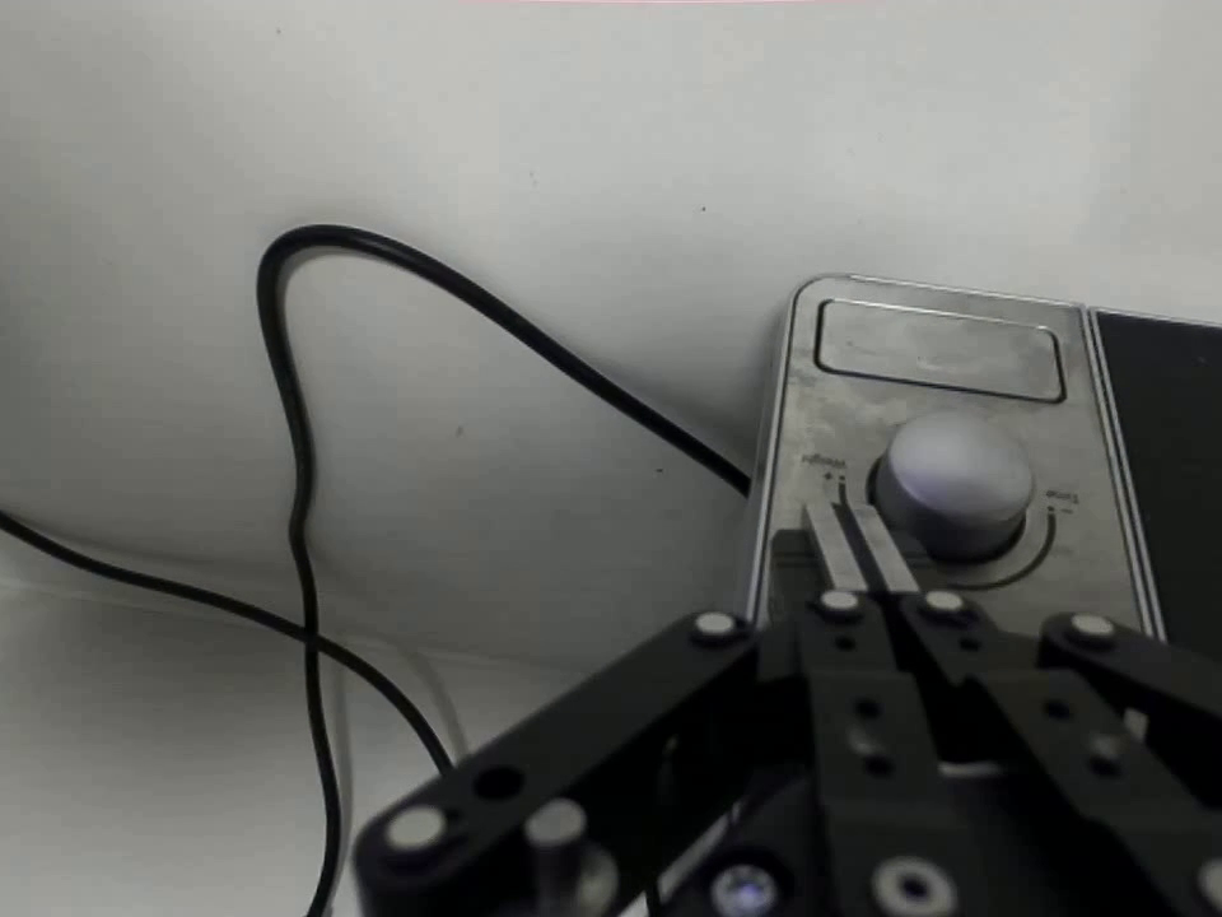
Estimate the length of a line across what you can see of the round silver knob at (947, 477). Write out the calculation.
Actual size ~ 3.2 cm
Opposite edges: (893, 437), (1019, 531)
Size in pixels = sqrt((1019 - 893)**2 + (531 - 437)**2) = 157 px
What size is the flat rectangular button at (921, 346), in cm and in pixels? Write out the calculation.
Actual size ~ 6.1 cm
Opposite edges: (815, 332), (1060, 366)
Size in pixels = sqrt((1060 - 815)**2 + (366 - 332)**2) = 247 px
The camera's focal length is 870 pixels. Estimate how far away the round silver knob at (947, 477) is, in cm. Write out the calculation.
Distance from the camera = focal length * actual size / size in pixels = 870 * 3.2 / 157 = 17.7 cm
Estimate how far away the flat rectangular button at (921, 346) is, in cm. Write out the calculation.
Distance from the camera = focal length * actual size / size in pixels = 870 * 6.1 / 247 = 21.5 cm
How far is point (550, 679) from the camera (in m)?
0.488
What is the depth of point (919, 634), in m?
0.121
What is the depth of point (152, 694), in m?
0.488
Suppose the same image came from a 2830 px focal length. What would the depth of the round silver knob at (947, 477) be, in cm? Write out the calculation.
Distance from the camera = focal length * actual size / size in pixels = 2830 * 3.2 / 157 = 57.7 cm
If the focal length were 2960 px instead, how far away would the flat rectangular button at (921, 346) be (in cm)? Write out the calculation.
Distance from the camera = focal length * actual size / size in pixels = 2960 * 6.1 / 247 = 73.1 cm
